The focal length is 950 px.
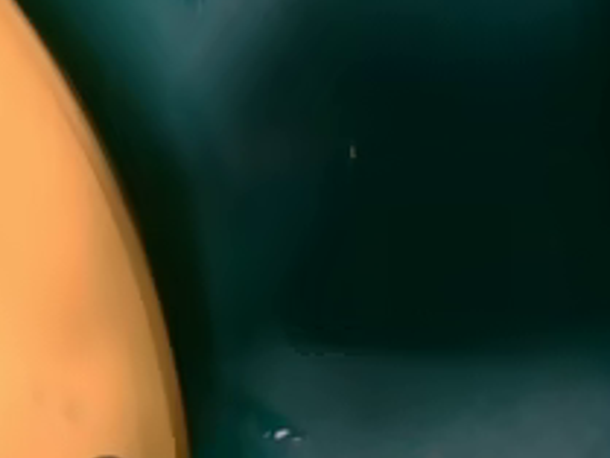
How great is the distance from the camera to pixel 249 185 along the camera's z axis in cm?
11.7

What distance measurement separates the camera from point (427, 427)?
121mm

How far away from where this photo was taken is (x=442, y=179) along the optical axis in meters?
0.114

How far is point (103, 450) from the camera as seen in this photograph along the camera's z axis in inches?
4.84

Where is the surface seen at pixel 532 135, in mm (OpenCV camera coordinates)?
(25, -11, 111)

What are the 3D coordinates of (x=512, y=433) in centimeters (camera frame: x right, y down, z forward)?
(2.4, 2.4, 12.0)

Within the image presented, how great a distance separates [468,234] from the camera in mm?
115

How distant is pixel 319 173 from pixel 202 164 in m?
0.015

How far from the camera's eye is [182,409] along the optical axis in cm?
12.5

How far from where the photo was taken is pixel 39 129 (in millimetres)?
115

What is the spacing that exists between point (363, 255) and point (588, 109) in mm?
30

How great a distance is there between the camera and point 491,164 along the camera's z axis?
112 mm

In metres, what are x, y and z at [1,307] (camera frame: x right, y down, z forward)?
(-0.040, 0.010, 0.121)

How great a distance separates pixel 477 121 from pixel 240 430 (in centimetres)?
5.0

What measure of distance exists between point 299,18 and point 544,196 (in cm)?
3.5

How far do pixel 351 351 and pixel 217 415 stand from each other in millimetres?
20

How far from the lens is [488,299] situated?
116mm
